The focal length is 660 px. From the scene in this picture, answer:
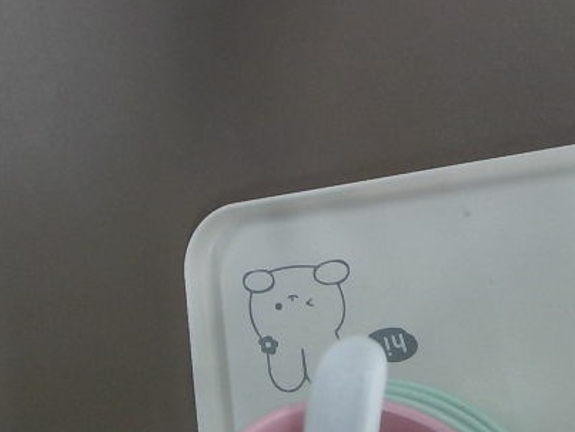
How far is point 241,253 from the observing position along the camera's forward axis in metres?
0.36

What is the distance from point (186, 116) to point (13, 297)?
0.17m

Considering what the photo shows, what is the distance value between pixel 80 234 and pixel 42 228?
0.03 meters

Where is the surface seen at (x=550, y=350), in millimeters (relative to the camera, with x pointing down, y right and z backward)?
(58, 115, -294)

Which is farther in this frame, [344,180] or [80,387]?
[80,387]

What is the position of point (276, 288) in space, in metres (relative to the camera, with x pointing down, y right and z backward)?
(0.038, -0.006, -0.348)

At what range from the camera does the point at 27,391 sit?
41.5cm

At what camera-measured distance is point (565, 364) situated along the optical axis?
29.2cm

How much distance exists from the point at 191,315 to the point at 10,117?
7.53 inches

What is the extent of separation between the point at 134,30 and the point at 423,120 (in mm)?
188

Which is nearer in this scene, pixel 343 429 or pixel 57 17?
pixel 343 429

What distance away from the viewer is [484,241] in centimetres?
30.7

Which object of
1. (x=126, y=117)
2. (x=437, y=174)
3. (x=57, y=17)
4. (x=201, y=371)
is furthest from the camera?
(x=57, y=17)

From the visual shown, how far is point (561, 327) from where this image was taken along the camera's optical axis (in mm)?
293

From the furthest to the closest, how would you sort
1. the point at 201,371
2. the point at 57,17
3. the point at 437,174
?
the point at 57,17
the point at 201,371
the point at 437,174

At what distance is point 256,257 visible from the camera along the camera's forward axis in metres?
0.35

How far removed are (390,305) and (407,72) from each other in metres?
0.12

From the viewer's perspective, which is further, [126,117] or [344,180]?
[126,117]

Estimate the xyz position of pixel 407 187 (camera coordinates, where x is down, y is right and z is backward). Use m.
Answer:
(-0.014, 0.058, -0.320)

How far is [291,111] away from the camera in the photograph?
0.35 meters

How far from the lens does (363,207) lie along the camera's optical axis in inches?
13.02

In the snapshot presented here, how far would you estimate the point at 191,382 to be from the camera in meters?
0.37

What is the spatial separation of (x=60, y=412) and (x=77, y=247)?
99 mm
